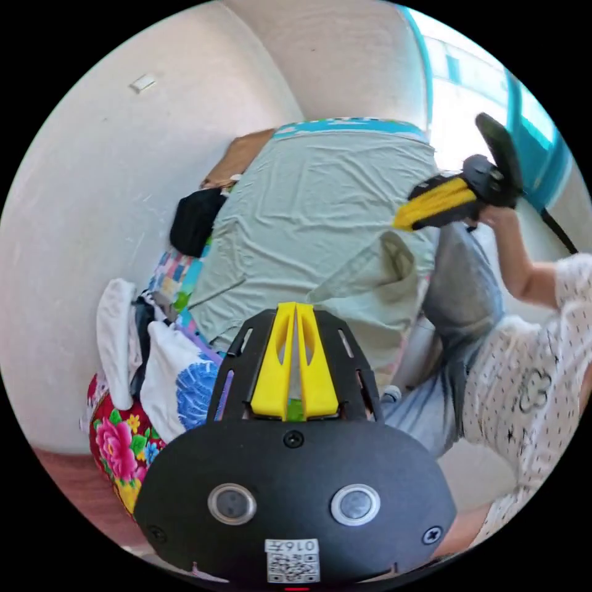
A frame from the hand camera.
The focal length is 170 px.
Query: Is the surface at (169, 358) more remote from the camera than the surface at (245, 264)?
Result: No.
Query: Is the surface at (167, 268) more remote from the camera than the surface at (244, 301)?
Result: Yes.
Query: Is the surface at (207, 234) more remote from the camera than the surface at (254, 295)?
Result: Yes.
Query: Please tell me the depth of the surface at (445, 338) as seen from the camera. Give it in inches.
Result: 29 inches.
Query: I'd like to know the distance between the surface at (167, 268) and the surface at (445, 338). Give it in inches.
Result: 74 inches.
Query: Any idea how far the surface at (244, 301) is from the surface at (245, 264) in inches?
Result: 7 inches.
